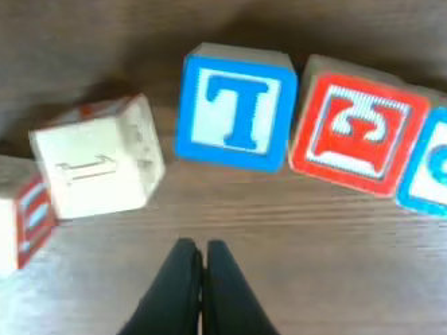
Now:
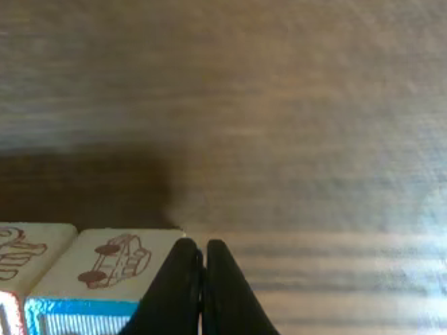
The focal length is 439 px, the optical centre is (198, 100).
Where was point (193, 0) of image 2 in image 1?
out of view
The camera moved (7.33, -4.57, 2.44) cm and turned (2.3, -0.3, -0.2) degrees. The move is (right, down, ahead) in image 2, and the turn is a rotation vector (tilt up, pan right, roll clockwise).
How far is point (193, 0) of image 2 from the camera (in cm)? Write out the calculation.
Match in image 1: out of view, so can't triangulate
Estimated depth ≈ 10.6 cm
